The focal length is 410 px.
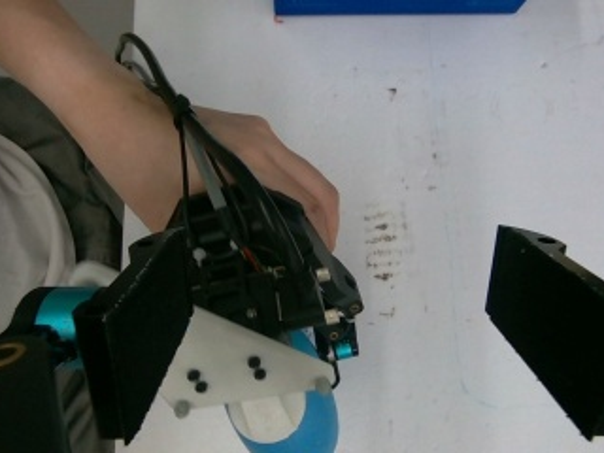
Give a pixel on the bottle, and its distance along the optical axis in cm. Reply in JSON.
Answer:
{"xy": [312, 427], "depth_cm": 18.4}

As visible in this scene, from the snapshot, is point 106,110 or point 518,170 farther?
point 518,170

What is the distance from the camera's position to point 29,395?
0.052 meters

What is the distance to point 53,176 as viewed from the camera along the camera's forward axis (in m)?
0.412

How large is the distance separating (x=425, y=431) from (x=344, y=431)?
7.0 cm

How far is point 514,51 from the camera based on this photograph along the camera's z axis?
41.1 cm

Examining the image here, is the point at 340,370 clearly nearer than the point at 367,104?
Yes

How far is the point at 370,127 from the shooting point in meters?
0.396

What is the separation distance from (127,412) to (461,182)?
0.374 m

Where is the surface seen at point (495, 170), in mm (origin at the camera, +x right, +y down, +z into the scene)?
(184, -53, 391)

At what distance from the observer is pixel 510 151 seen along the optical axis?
394 mm

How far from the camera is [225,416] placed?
0.355 meters

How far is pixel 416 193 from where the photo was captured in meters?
0.387

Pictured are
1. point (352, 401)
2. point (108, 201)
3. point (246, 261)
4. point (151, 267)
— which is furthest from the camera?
point (108, 201)

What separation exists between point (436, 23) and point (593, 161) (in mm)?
203

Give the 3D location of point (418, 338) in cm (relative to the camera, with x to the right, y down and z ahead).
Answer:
(10.3, 10.0, 36.6)

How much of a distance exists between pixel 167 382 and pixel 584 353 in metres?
0.124

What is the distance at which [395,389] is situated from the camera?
1.179ft
